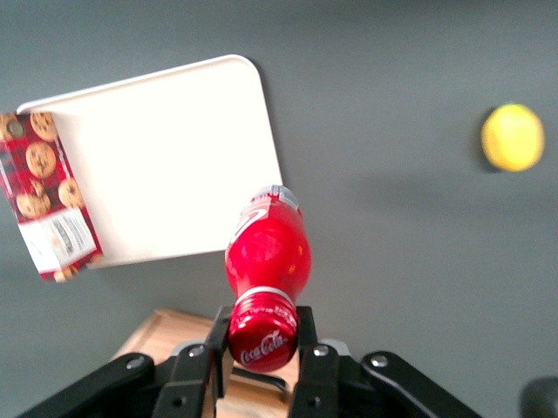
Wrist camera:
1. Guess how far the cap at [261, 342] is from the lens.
0.129 m.
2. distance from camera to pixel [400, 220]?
0.471 m.
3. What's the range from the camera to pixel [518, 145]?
0.394 m.
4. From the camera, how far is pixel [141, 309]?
0.565 m.
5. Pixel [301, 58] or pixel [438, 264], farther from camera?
Pixel [438, 264].
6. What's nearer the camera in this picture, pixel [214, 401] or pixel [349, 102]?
Pixel [214, 401].
